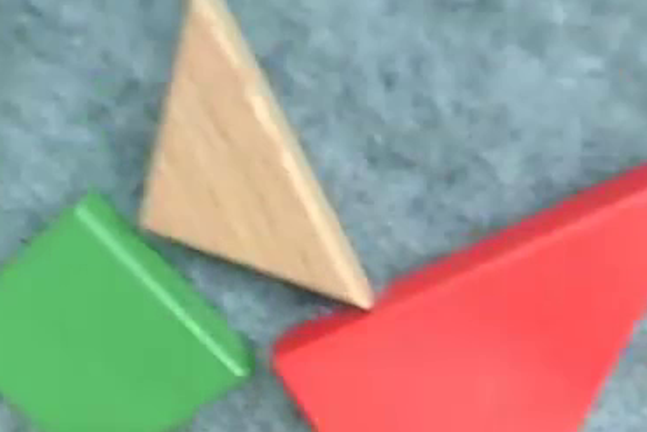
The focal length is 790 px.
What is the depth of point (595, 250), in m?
0.11
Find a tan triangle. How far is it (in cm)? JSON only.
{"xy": [233, 170], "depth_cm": 10.5}
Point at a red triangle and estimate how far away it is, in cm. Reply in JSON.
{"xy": [488, 340], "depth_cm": 11.5}
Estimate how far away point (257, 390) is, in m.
0.13
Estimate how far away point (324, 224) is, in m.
0.11
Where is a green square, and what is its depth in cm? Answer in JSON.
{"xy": [93, 336], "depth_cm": 11.9}
